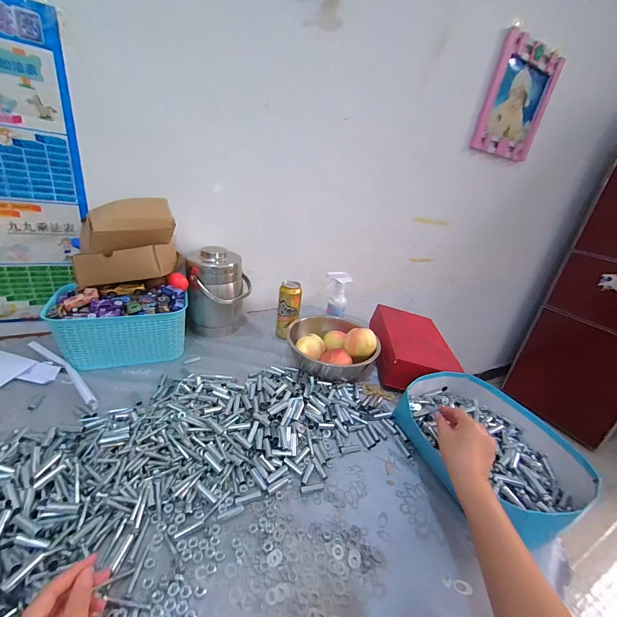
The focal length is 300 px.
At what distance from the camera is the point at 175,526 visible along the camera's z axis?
1.367 ft

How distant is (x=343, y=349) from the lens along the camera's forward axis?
0.765 meters

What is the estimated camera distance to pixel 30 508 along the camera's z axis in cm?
39.2

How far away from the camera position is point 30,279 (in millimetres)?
733

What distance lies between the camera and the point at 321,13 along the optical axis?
2.563 feet

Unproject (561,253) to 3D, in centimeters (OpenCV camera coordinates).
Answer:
(142.8, -31.3, 167.4)

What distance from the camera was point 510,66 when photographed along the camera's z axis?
104.2cm

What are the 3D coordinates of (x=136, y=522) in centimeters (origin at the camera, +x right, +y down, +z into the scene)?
(-23.7, 29.6, 41.0)

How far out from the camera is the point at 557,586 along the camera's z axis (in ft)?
1.412

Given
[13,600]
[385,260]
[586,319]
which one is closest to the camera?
[13,600]

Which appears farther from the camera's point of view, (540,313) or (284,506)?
(540,313)

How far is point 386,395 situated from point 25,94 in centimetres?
99.7

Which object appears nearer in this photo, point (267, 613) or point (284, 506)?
point (267, 613)

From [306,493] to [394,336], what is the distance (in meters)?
0.442

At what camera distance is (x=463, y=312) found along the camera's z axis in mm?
2089

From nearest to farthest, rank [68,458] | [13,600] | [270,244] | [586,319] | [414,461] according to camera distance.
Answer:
[13,600]
[68,458]
[414,461]
[270,244]
[586,319]

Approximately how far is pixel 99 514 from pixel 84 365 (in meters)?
0.362

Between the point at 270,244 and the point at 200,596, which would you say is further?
the point at 270,244

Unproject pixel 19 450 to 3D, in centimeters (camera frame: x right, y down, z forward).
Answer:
(-46.4, 22.8, 47.6)

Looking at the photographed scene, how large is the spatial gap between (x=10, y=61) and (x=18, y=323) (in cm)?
57.1

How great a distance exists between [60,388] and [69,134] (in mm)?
547

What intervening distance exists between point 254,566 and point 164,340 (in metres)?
0.488

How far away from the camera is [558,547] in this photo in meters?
0.462
